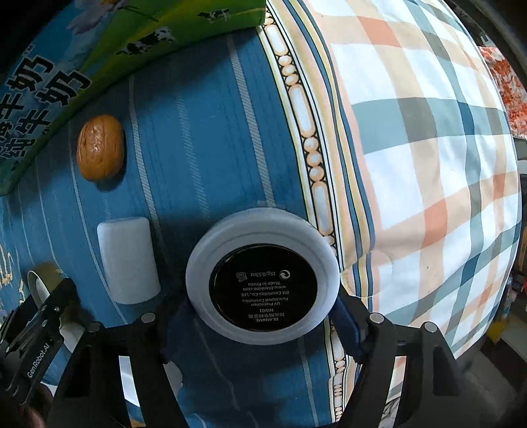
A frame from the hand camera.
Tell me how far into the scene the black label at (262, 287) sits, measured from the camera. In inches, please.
3.2
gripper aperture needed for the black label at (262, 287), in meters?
0.045
